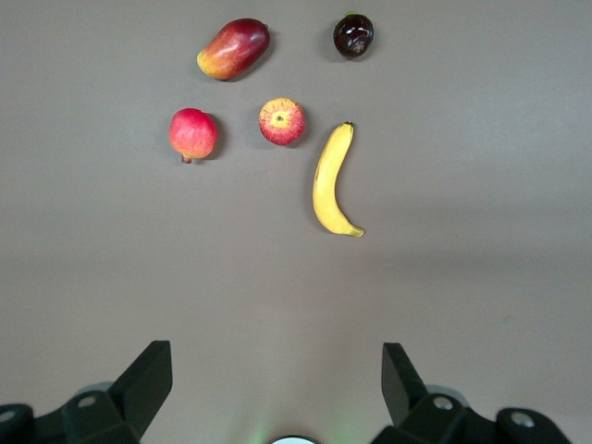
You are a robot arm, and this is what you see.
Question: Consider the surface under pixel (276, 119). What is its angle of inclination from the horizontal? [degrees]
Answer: 3

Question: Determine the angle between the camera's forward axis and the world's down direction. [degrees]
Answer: 11

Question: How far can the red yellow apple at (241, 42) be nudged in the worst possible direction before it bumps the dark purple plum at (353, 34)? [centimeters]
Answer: 9.9

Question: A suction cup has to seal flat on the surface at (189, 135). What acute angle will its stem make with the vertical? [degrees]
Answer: 3

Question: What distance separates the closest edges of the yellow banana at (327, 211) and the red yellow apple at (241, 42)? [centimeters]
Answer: 16.2

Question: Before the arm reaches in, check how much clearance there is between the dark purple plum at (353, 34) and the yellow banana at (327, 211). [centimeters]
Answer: 9.5

